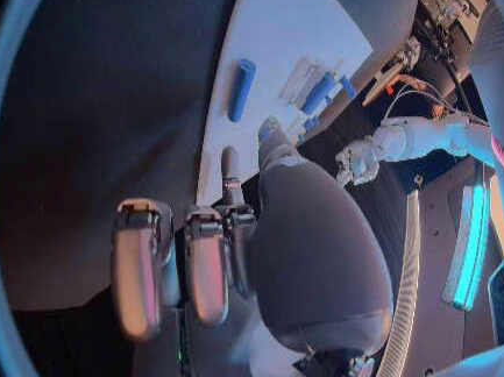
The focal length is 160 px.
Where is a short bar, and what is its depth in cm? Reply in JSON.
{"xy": [240, 89], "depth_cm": 11.7}
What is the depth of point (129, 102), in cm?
7.2
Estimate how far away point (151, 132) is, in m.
0.103
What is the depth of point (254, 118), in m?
0.202
